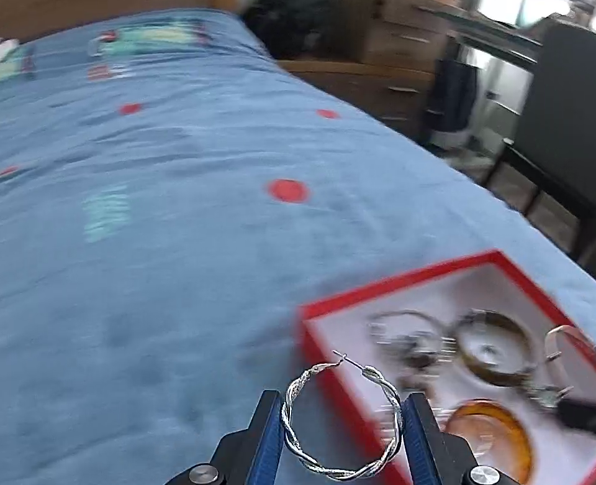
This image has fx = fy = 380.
[request] I want to know how far the spot at pixel (x=338, y=92) is from the camera. [m] Reply in plain English.
[reply] The depth is 1.541 m.
[request] I want to know how far the spot at pixel (x=387, y=146) is from the camera. [m] Reply in plain English.
[reply] The depth is 0.580 m.
[request] I want to know how far the spot at pixel (x=454, y=235) is from the camera. [m] Reply in plain English.
[reply] The depth is 0.383 m.
[request] I want to know how far the spot at pixel (x=125, y=95) is from the camera. [m] Reply in plain English.
[reply] The depth is 0.666 m.
[request] I want to know how far the spot at pixel (x=206, y=133) is from the camera. [m] Reply in plain English.
[reply] The depth is 0.527 m.
[request] I want to know how far the spot at pixel (x=135, y=73) is from the camera. [m] Reply in plain English.
[reply] The depth is 0.804 m.
